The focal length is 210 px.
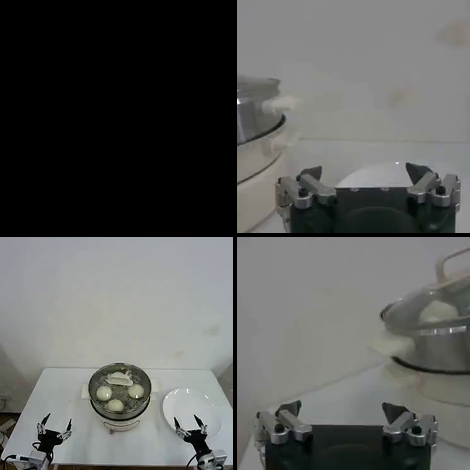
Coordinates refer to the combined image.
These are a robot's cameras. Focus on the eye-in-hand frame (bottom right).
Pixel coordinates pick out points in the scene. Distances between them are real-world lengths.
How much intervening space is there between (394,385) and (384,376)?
41 mm

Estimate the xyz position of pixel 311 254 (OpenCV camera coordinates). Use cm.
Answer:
(-11.7, -27.9, 57.7)

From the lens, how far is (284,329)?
626 millimetres

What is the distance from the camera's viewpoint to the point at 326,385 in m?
0.69

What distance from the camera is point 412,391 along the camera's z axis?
14.98 inches

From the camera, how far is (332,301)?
62.5 centimetres

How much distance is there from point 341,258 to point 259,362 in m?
0.41

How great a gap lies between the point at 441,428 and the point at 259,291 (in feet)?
1.84

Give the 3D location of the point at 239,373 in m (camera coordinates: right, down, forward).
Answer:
(-0.371, 0.067, 0.646)

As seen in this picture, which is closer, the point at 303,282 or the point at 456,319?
the point at 456,319

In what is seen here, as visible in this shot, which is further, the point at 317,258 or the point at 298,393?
the point at 298,393

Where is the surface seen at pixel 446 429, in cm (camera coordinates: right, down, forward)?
(14.3, 11.9, 34.0)

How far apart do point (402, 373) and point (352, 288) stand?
0.37 metres

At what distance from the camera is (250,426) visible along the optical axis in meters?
0.71

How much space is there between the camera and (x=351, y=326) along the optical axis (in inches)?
25.87

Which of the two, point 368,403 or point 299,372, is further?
point 299,372

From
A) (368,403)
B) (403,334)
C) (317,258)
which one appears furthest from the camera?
(317,258)

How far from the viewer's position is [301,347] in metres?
0.65

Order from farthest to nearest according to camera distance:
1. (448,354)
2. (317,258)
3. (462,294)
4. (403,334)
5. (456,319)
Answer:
(317,258), (462,294), (403,334), (448,354), (456,319)

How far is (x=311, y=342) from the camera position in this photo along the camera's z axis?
2.140 ft

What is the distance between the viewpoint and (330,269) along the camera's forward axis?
596mm

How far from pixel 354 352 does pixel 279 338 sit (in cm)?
24.4

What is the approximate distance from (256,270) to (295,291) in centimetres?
12.0
